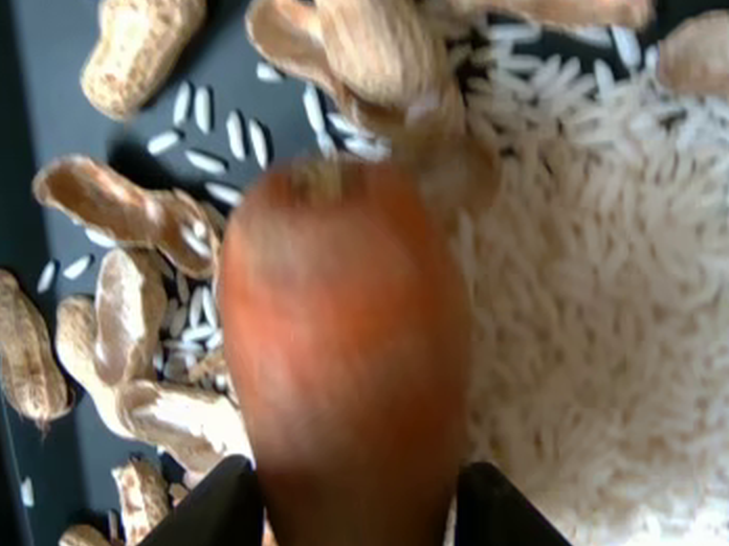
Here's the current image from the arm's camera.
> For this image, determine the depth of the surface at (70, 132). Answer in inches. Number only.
4.2
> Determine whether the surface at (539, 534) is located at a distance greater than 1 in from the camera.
yes
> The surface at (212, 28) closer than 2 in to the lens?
no
